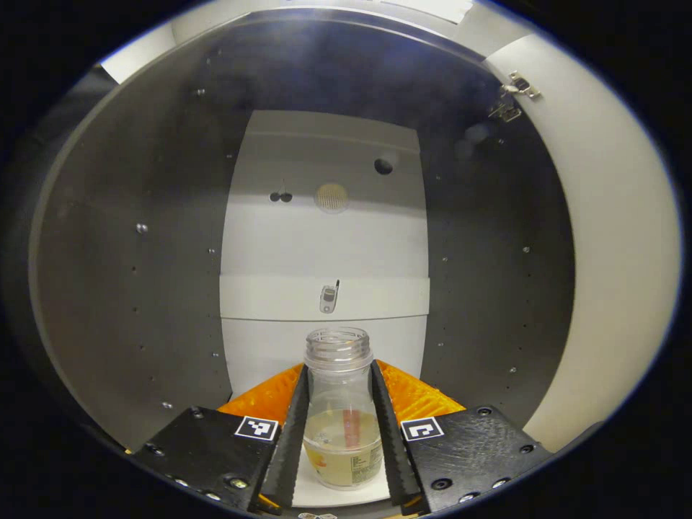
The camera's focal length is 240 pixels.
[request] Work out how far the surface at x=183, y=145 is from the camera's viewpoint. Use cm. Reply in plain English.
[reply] The surface at x=183, y=145 is at a depth of 14.3 centimetres.
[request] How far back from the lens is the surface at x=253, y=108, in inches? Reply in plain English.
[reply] Seen from the camera, the surface at x=253, y=108 lies at a depth of 12.5 inches.
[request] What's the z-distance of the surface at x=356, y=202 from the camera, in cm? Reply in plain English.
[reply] Measured from the camera, the surface at x=356, y=202 is 34.9 centimetres away.
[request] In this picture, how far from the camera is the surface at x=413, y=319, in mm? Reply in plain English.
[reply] The camera sees the surface at x=413, y=319 at a depth of 344 millimetres.
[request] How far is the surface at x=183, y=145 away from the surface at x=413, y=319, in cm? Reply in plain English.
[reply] Between the surface at x=183, y=145 and the surface at x=413, y=319, the distance is 39.2 centimetres.
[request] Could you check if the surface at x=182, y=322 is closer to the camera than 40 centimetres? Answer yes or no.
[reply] Yes
